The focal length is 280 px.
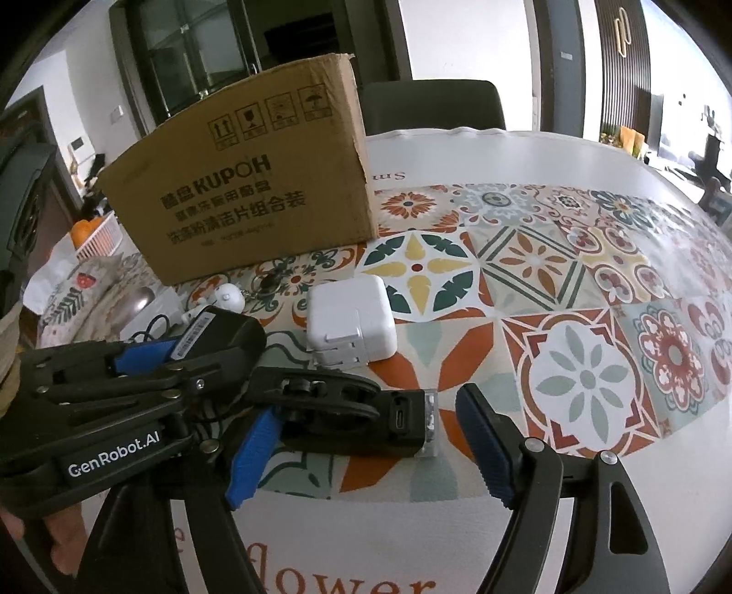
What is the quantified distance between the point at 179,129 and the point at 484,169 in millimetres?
329

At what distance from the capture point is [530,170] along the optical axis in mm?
292

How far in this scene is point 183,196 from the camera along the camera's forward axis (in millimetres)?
170

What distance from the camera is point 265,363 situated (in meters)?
0.162

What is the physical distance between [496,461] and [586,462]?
1.30 inches

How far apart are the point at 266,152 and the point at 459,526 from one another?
232 millimetres

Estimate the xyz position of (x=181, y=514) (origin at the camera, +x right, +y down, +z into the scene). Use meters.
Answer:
(-0.106, 0.112, 0.101)

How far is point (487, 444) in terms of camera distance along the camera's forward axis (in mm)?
78

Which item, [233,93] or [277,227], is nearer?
[233,93]

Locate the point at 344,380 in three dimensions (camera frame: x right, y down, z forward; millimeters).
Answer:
(-9, 24, 99)

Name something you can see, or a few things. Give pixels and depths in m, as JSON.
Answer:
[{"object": "dark chair", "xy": [430, 105], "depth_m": 0.559}, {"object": "patterned tablecloth", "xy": [572, 283], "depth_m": 0.161}, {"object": "white cube charger", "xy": [350, 320], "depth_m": 0.136}]

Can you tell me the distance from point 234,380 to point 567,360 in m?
0.179

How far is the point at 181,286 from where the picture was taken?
242 millimetres

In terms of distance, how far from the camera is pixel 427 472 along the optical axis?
0.356ft

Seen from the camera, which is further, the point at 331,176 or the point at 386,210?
the point at 386,210

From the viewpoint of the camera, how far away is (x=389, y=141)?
43.8 cm

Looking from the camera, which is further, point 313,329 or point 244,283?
point 244,283

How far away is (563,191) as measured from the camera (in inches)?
9.78
